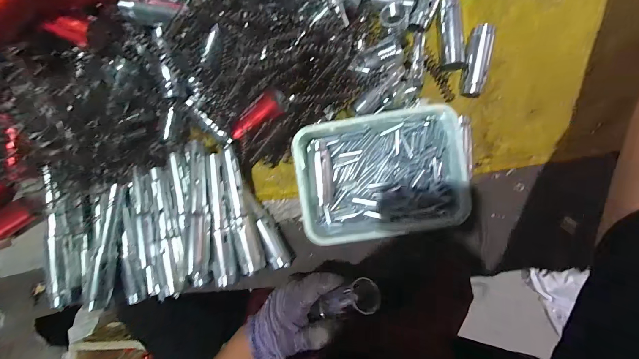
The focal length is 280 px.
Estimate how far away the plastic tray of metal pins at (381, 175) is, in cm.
30.6
